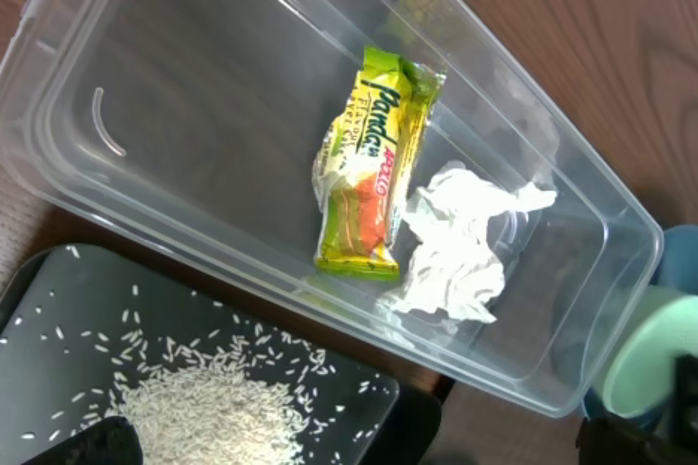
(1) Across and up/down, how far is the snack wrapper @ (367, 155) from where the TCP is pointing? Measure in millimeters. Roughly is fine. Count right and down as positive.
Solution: [6, -15]
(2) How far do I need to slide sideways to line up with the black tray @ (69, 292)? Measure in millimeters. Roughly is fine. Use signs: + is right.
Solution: -141
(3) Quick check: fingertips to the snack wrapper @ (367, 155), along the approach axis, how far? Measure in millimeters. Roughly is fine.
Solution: 179
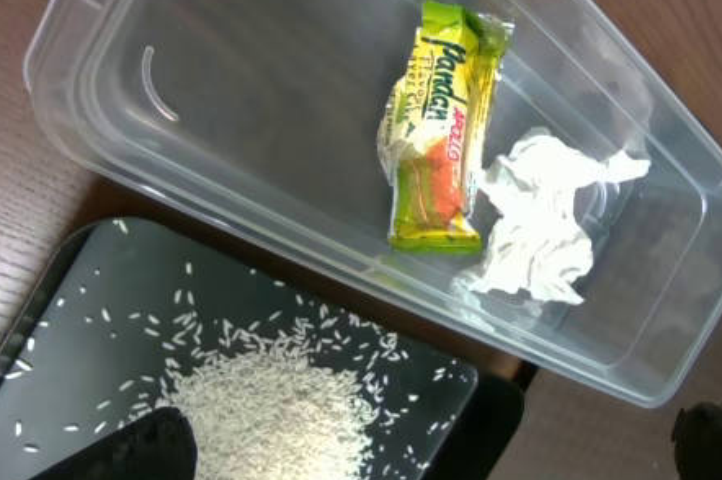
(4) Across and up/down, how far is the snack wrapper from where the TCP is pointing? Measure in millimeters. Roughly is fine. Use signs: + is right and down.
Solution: [4, -22]
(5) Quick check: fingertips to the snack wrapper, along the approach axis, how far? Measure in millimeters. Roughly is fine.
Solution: 180
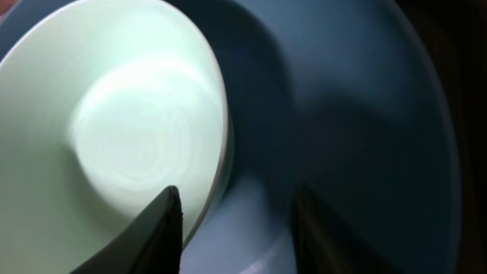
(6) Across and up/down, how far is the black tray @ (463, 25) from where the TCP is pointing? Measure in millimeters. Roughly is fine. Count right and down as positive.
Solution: [102, -42]
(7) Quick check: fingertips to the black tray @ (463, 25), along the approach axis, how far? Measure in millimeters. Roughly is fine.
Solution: 67
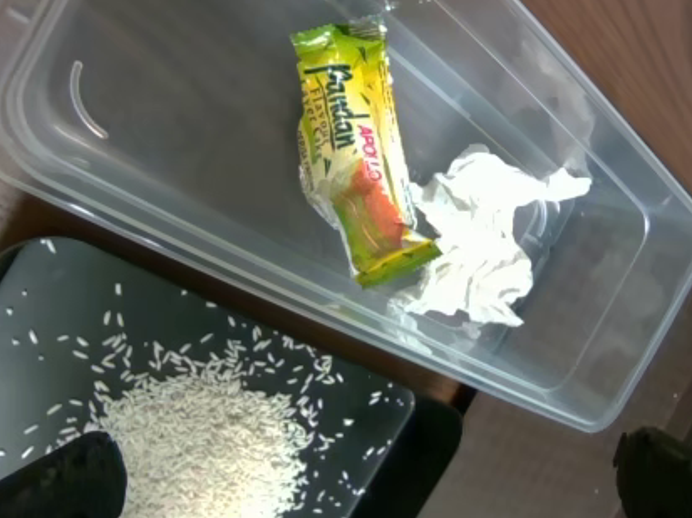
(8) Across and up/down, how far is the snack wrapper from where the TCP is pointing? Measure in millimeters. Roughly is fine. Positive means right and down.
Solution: [-6, -3]
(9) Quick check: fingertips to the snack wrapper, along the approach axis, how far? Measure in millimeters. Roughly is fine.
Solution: 188
